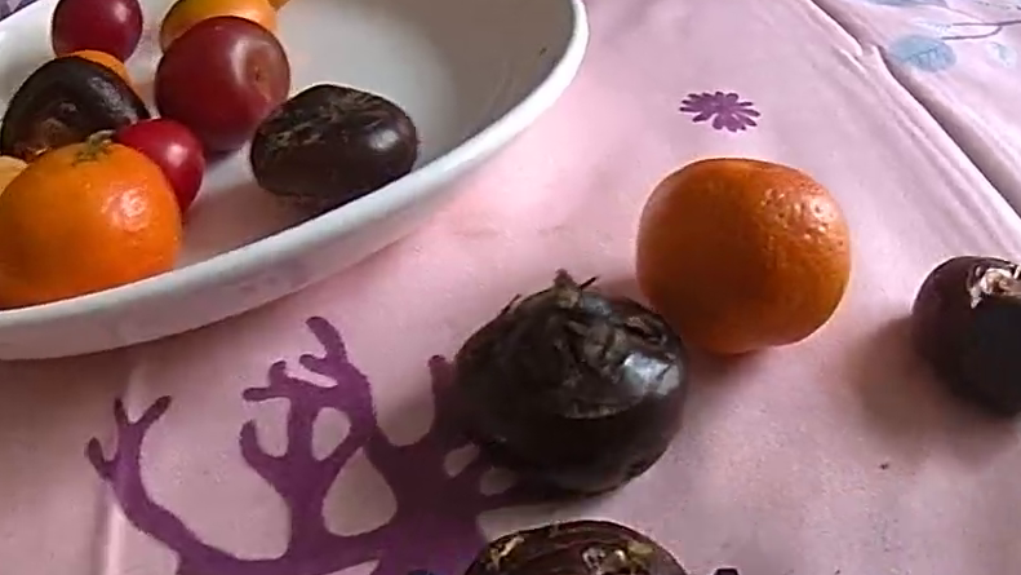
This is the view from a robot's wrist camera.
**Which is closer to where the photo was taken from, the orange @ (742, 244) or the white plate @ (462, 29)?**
The orange

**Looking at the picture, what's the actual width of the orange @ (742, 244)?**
About 44 millimetres

